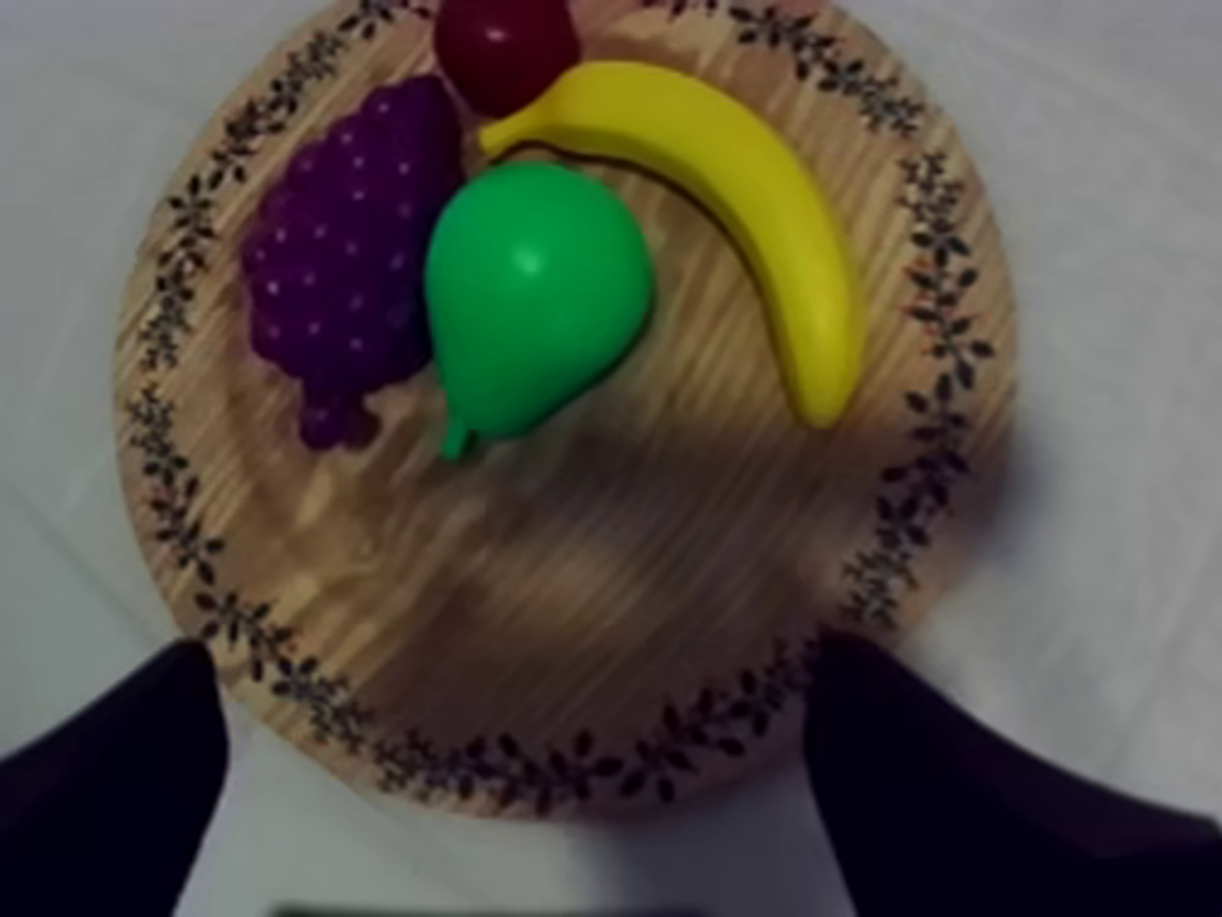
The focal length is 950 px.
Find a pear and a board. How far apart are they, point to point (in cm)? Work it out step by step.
Pear: pixel (530, 296), depth ≈ 25.0 cm
Board: pixel (681, 588), depth ≈ 27.2 cm
Gap in the image plane ≈ 9.2 cm
Depth gap = 27.2 - 25.0 = 2.2 cm
Distance = √(gap in the image plane² + depth gap²) = √(9.2² + 2.2²) = 9.5 cm
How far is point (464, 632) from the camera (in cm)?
28.5
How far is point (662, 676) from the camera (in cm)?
26.6
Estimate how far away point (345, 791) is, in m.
0.29
